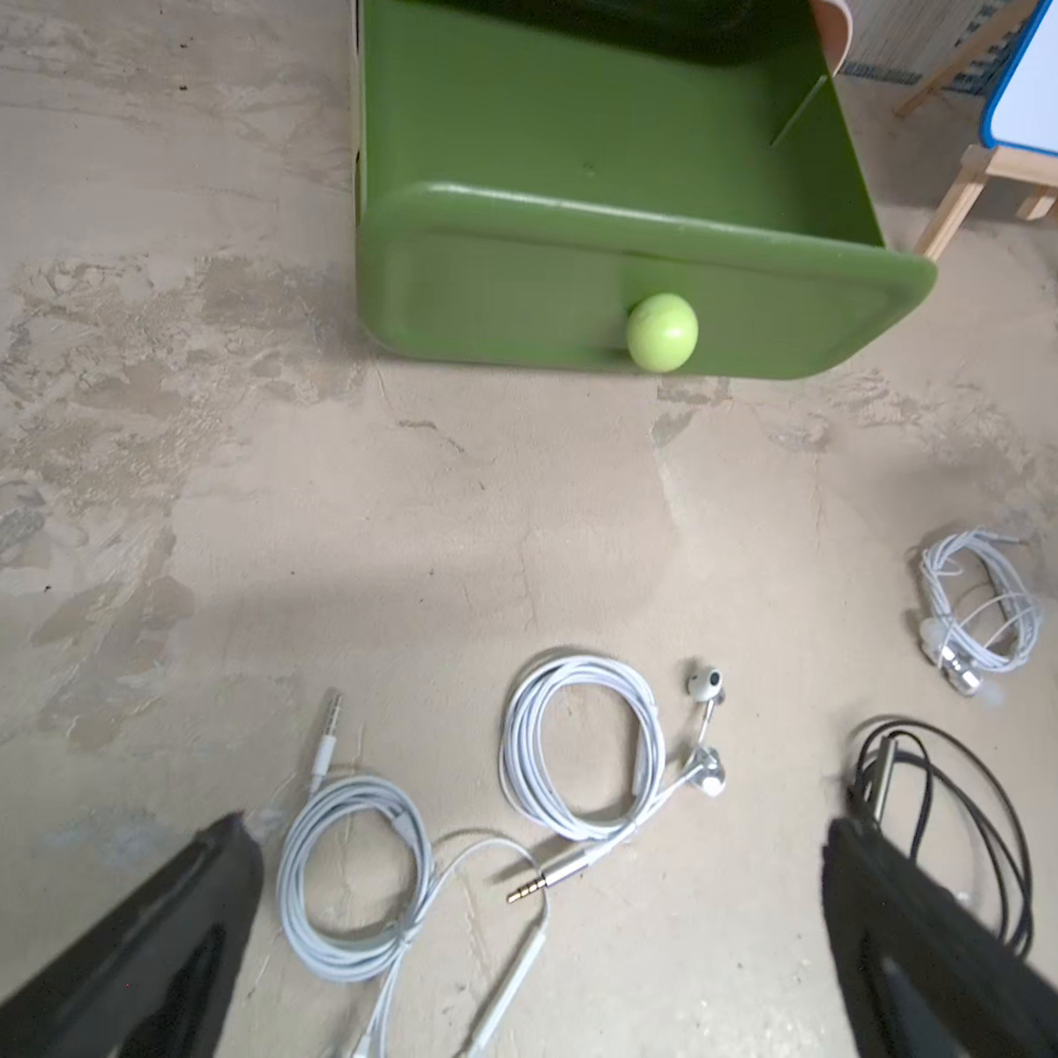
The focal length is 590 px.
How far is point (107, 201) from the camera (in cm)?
27.7
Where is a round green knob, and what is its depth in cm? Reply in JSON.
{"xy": [659, 321], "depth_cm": 18.9}
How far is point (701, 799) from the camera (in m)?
0.237
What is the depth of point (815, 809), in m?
0.248
